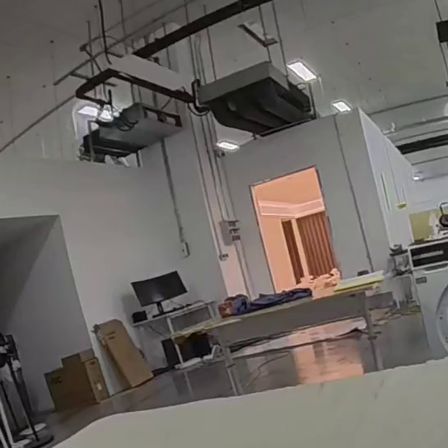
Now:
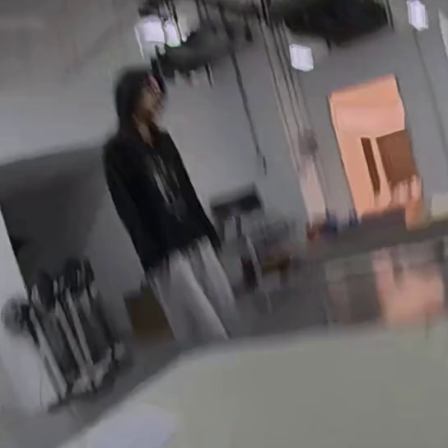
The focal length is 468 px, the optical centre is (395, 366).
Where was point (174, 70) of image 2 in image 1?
[105, 154]
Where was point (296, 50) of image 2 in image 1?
[223, 140]
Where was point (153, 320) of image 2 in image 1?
[73, 398]
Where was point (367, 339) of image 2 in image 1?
[263, 400]
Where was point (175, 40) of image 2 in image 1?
[109, 117]
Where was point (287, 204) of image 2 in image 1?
[207, 285]
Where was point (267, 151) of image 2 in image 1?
[190, 235]
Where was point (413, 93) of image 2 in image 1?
[332, 183]
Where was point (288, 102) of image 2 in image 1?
[213, 189]
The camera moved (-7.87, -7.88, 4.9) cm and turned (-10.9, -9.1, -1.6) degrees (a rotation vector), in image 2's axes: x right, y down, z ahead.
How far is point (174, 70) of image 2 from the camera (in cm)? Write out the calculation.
In image 1: (105, 154)
Lens distortion: too large to triangulate
Estimated depth ≈ 520.7 cm
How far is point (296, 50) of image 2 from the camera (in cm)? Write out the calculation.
In image 1: (223, 140)
Lens distortion: too large to triangulate
Estimated depth ≈ 607.4 cm
